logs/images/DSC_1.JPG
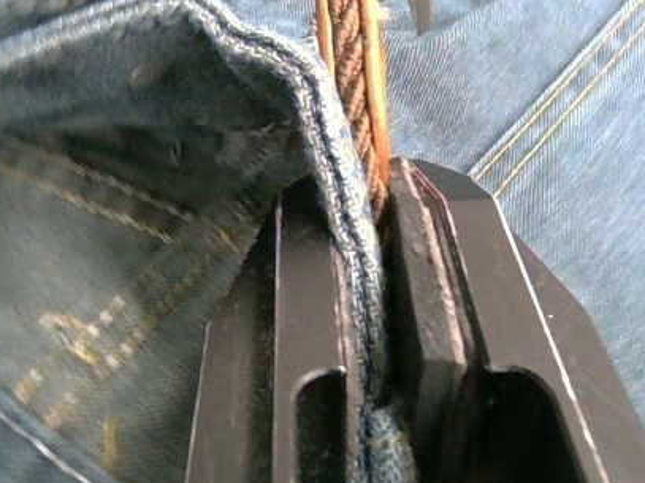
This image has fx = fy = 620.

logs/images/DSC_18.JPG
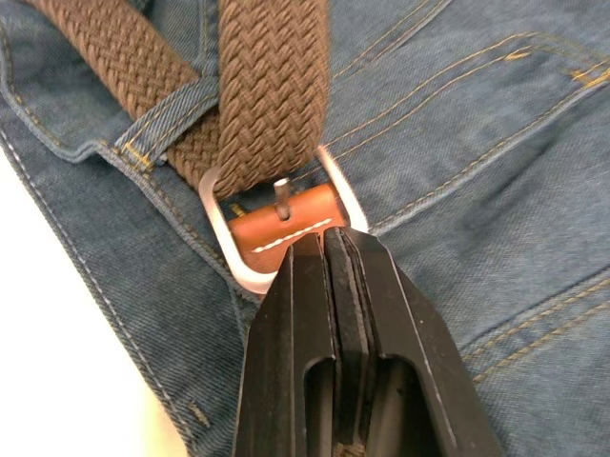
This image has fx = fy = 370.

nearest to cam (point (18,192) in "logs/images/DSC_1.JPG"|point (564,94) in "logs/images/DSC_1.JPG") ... point (18,192) in "logs/images/DSC_1.JPG"
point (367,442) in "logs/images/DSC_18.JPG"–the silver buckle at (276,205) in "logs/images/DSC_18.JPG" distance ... 5.9 centimetres
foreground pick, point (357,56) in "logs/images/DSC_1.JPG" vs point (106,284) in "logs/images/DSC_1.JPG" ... point (357,56) in "logs/images/DSC_1.JPG"
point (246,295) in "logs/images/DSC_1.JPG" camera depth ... 6.5 centimetres
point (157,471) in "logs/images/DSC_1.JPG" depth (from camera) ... 9.0 centimetres
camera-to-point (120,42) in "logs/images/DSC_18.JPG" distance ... 12.1 centimetres
